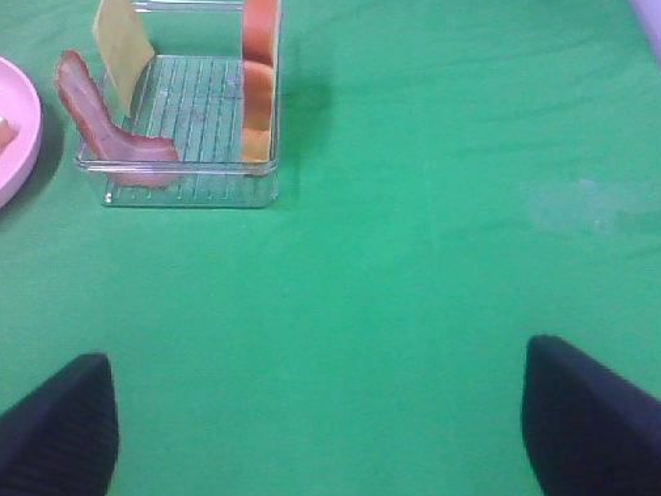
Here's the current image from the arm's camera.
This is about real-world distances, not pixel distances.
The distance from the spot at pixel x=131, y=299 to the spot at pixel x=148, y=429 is 0.086 metres.
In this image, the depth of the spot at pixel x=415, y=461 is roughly 0.354 metres.
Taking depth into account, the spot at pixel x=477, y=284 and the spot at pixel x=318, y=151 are 0.156 metres apart.
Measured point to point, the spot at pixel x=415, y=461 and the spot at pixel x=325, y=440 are 0.049 metres apart.
